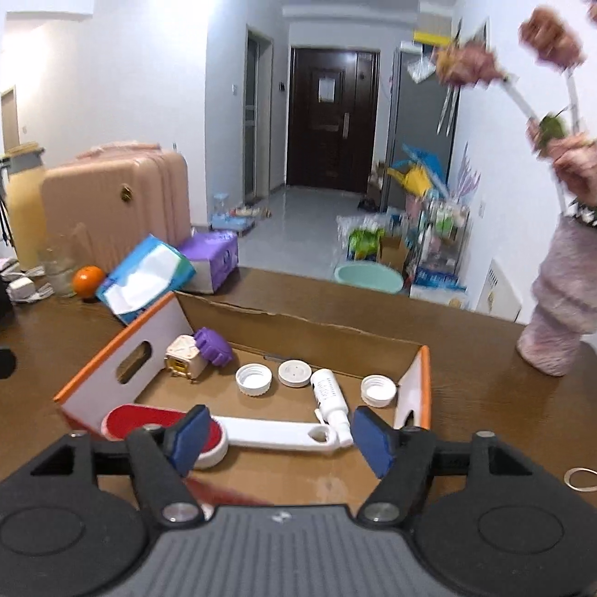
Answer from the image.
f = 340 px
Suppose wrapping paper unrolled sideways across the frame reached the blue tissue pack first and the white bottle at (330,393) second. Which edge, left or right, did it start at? left
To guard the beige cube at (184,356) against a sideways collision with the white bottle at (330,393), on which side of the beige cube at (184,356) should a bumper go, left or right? right
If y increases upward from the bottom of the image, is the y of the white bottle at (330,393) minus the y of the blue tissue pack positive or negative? negative
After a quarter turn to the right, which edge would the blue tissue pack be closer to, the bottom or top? top
